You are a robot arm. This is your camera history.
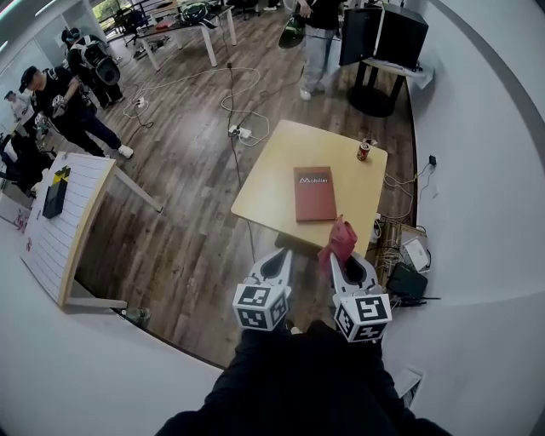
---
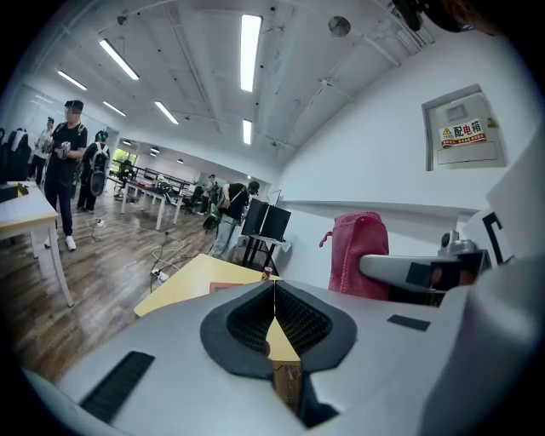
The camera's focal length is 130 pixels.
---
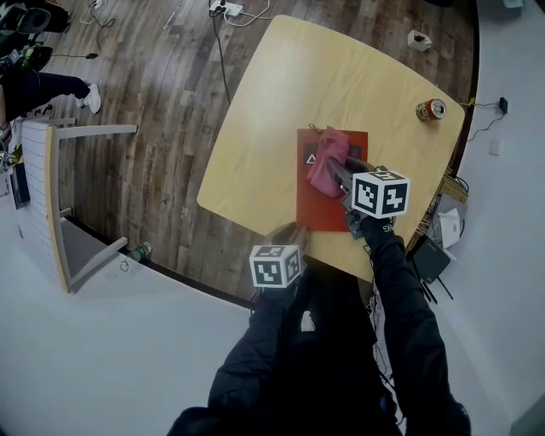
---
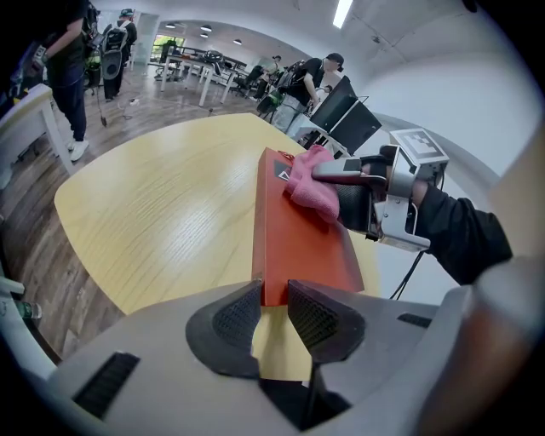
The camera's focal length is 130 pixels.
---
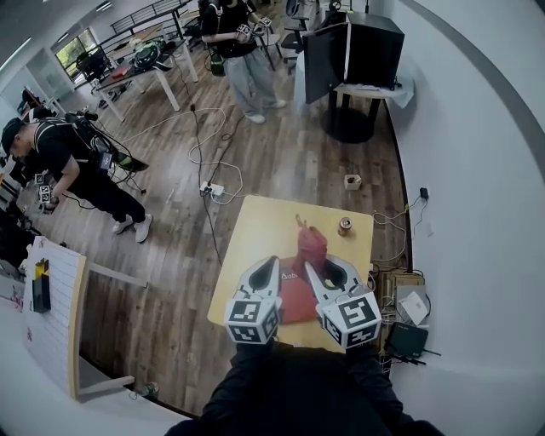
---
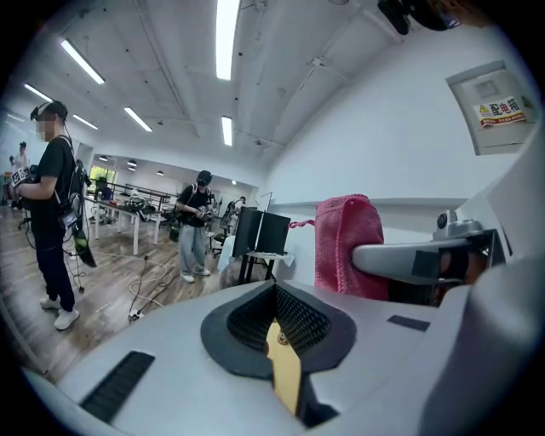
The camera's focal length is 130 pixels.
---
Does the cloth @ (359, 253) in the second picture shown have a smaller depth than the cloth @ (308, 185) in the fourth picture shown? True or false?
True.
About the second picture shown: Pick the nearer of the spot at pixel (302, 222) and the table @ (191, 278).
The table @ (191, 278).
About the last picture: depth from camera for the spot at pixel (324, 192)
4.4 feet.
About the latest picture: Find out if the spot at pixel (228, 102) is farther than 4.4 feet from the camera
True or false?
True.
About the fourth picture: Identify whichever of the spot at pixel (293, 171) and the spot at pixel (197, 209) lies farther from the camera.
The spot at pixel (293, 171).
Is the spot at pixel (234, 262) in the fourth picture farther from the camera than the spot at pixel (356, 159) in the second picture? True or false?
False.
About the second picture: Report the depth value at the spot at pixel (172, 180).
15.4 feet.
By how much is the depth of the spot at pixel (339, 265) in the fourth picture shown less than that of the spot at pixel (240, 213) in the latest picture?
3.1 feet.
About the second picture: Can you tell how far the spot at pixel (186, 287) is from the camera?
1.6 feet.
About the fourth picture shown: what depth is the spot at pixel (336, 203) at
0.6 feet.
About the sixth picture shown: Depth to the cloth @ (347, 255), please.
0.4 feet.
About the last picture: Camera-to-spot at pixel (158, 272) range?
4.8 feet.
